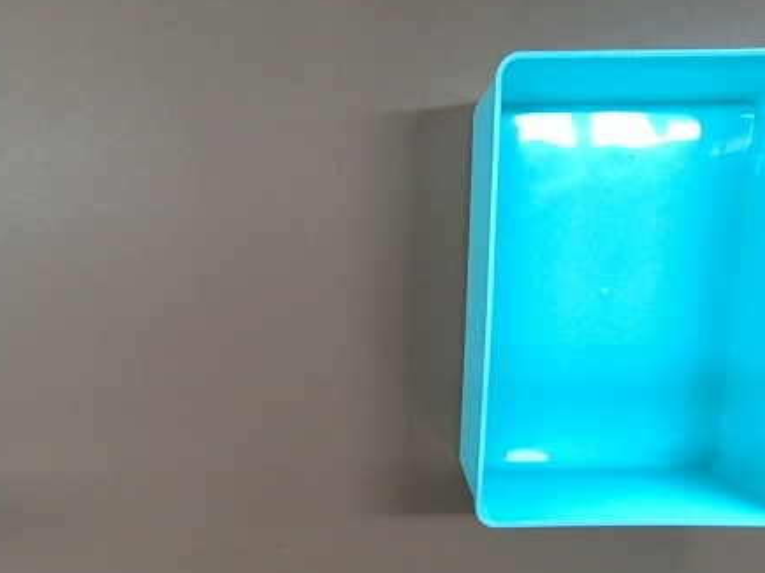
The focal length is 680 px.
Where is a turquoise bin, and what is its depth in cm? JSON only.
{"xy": [663, 192], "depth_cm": 53.5}
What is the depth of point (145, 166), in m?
0.540
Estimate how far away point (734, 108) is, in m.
0.521
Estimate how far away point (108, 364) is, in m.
0.572
